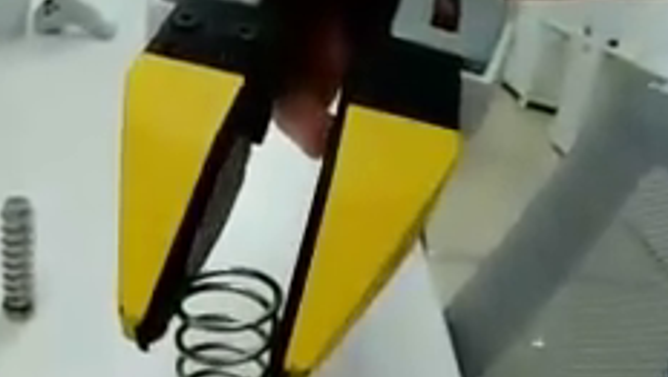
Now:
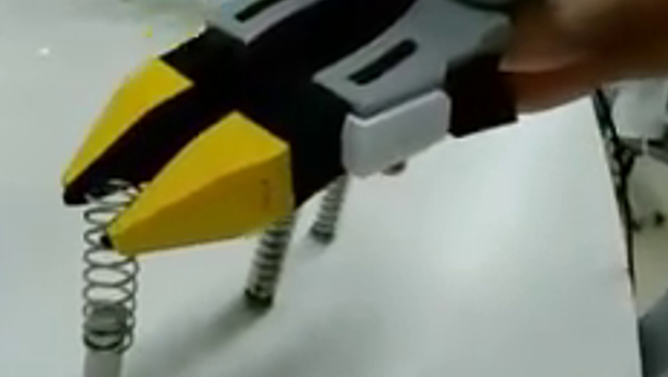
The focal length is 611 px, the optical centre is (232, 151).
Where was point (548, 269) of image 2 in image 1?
hidden
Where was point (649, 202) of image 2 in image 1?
hidden
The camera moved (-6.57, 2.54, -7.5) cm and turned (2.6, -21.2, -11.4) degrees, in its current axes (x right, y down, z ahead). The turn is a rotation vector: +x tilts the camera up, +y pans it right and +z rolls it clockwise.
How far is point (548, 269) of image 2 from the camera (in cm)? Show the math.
Match in image 1: hidden, so can't triangulate
Depth ≈ 37.4 cm
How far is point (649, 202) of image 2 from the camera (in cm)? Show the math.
Match in image 1: hidden, so can't triangulate
Depth ≈ 305.2 cm
